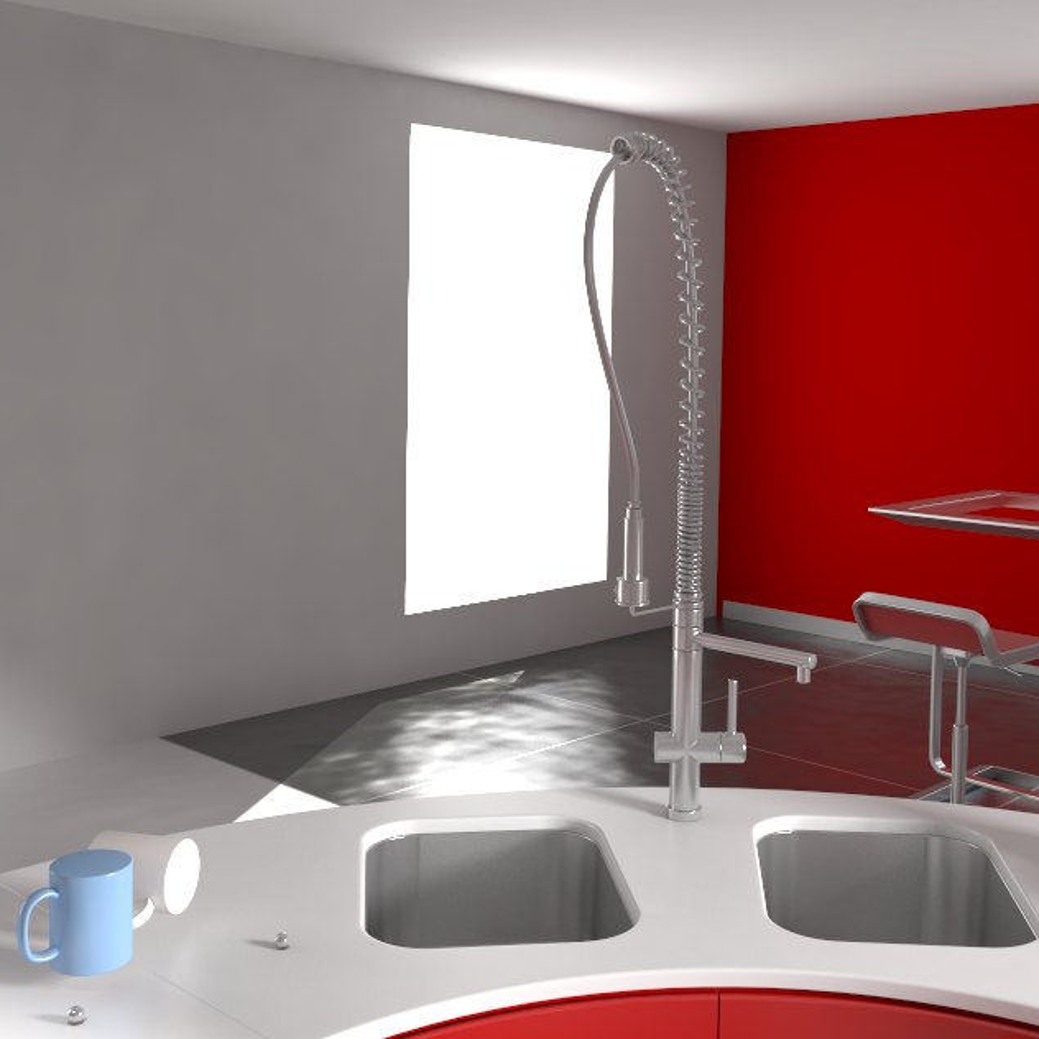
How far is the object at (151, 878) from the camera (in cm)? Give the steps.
Endpoints: (92, 848), (198, 848)
True size ~ 11.6 cm
Size in the image = 198 - 92 = 106 px
Focal length ~ 1460 px
Depth = focal length * true size / size in the image = 1460 * 11.6 / 106 = 159.8 cm
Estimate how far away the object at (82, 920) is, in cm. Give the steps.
Endpoints: (79, 851), (79, 976)
True size ~ 12.5 cm
Size in the image = 976 - 851 = 125 px
Depth = focal length * true size / size in the image = 1460 * 12.5 / 125 = 146.0 cm
